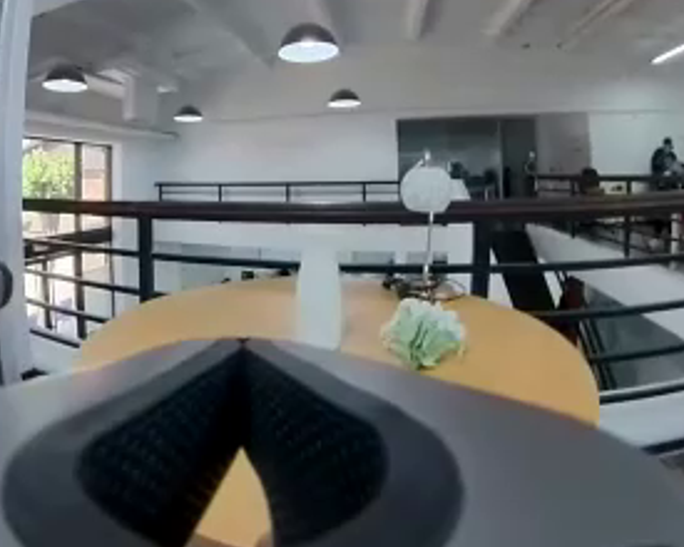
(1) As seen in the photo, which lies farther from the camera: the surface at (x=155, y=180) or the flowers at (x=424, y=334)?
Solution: The surface at (x=155, y=180).
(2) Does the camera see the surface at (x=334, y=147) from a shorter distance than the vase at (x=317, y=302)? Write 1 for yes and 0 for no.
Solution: 0
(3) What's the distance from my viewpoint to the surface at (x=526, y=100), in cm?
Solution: ~598.0 centimeters.
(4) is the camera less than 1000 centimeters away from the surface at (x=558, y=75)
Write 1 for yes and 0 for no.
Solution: 1
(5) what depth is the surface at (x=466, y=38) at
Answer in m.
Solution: ~5.629 meters.
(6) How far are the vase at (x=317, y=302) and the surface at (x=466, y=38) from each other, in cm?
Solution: ~667.4 centimeters.
